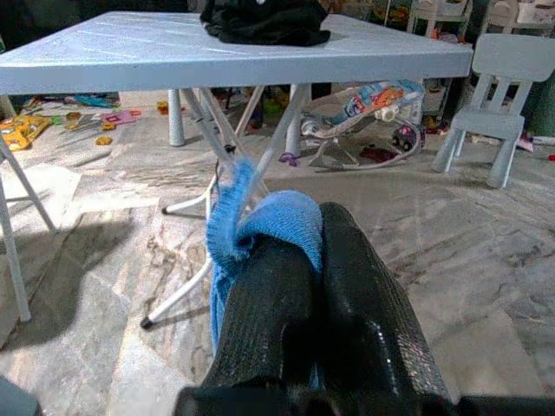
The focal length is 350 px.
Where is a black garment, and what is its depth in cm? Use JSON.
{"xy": [274, 22], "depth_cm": 59.6}
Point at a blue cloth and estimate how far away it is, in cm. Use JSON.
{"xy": [288, 217], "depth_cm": 7.4}
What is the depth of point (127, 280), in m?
1.084
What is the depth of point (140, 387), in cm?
81.9
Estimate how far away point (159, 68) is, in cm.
50.1
